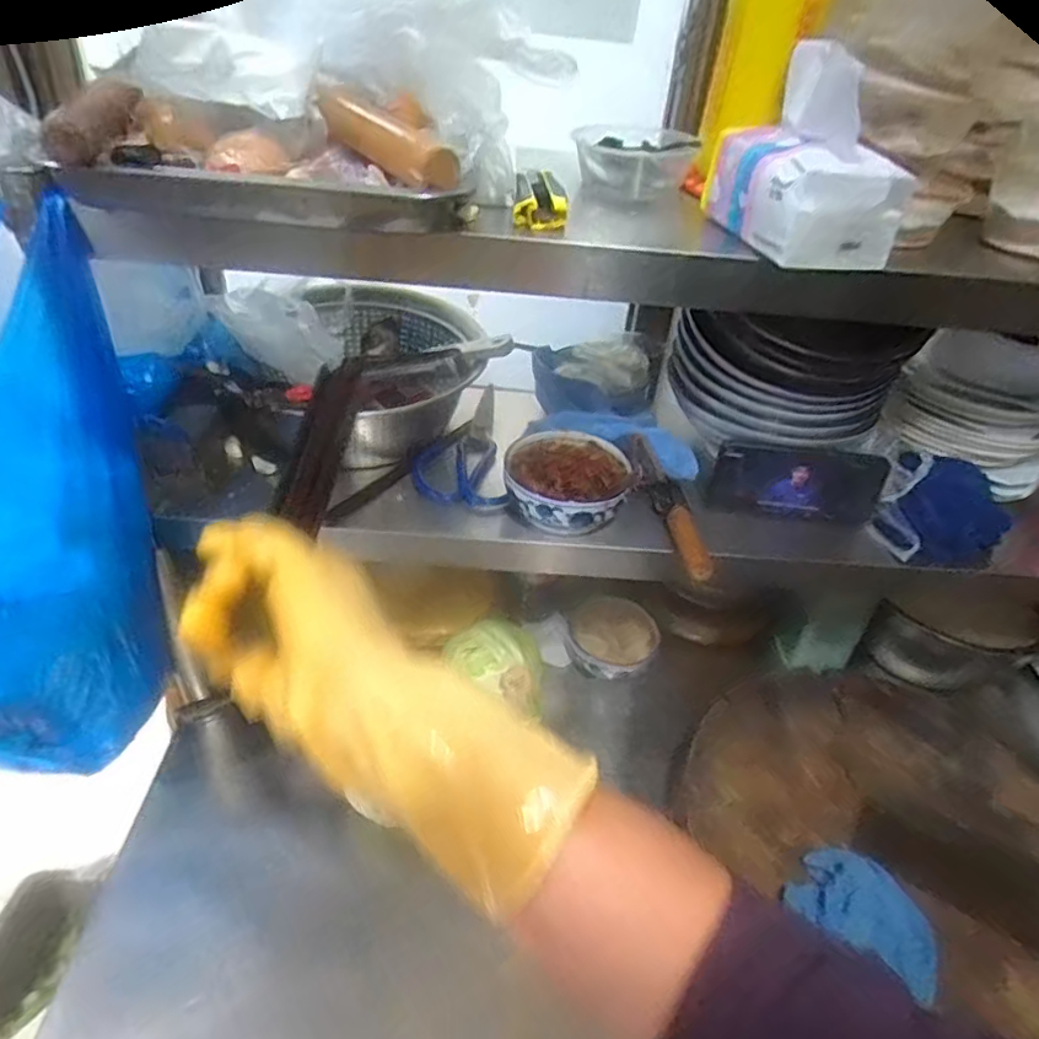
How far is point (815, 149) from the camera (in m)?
0.444
